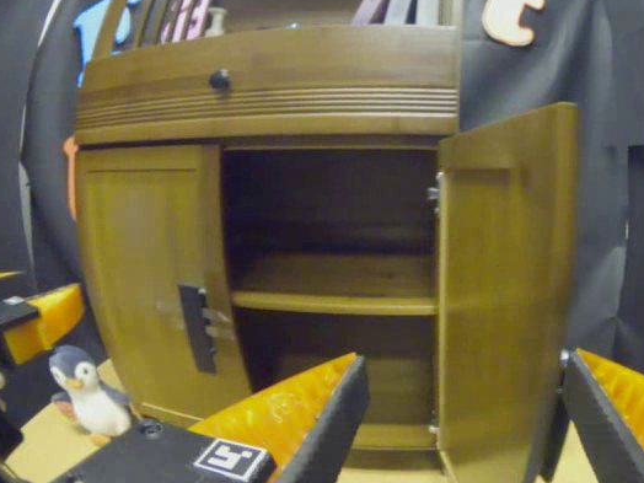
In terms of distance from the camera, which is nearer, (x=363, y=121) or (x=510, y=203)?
(x=510, y=203)

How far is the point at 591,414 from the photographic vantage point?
0.094 m

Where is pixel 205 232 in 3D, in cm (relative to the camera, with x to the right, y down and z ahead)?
(-15.2, -0.9, 49.3)

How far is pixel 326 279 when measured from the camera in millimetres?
599

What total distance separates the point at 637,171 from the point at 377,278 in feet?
2.717

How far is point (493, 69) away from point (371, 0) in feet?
1.515

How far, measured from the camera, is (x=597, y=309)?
3.057 ft

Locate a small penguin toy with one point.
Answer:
[89, 392]

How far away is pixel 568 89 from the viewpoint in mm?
847

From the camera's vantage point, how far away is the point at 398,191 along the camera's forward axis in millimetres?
799

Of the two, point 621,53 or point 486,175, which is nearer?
point 486,175

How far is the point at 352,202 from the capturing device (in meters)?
0.821

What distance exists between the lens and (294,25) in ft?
2.457

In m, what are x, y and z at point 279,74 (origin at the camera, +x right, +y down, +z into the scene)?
(-0.062, -0.213, 0.421)

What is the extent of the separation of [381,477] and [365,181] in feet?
2.130

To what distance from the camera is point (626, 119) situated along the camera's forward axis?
0.772m

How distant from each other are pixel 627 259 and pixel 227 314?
3.380 feet
